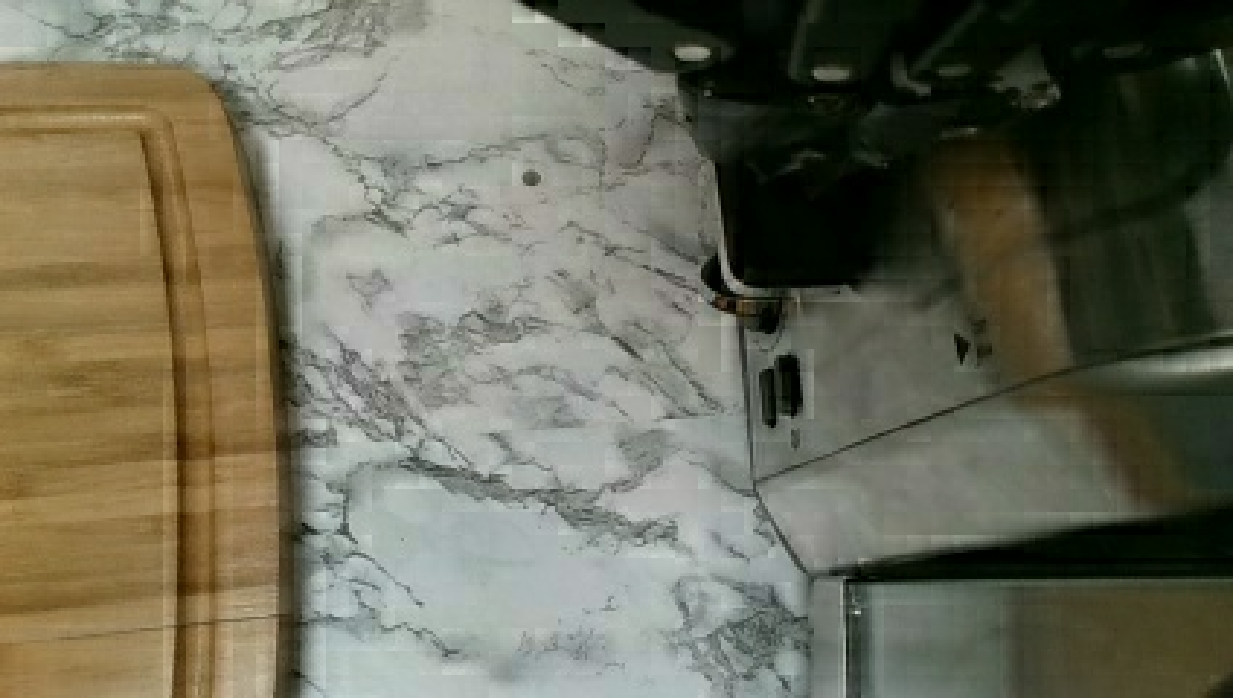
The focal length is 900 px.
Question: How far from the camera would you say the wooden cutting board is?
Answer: around 10 inches

